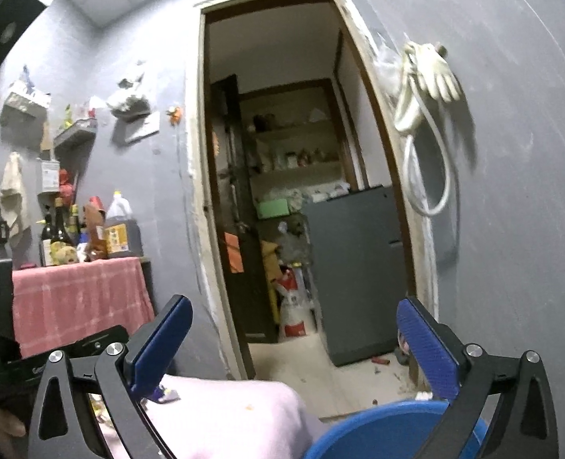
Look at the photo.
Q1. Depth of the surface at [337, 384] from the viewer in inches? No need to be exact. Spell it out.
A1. Thirty-eight inches

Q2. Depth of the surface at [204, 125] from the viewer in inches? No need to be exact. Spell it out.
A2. Thirty-three inches

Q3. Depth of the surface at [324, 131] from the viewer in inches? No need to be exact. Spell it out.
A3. Eighty inches

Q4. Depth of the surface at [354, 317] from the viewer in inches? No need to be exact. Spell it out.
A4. Forty-three inches

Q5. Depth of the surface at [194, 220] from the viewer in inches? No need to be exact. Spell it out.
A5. Thirty-one inches

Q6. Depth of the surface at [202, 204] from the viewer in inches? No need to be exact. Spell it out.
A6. Thirty-one inches

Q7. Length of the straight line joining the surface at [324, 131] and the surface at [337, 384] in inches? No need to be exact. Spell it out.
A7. Seventy-six inches

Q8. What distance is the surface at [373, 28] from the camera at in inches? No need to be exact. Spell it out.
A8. Twenty-eight inches

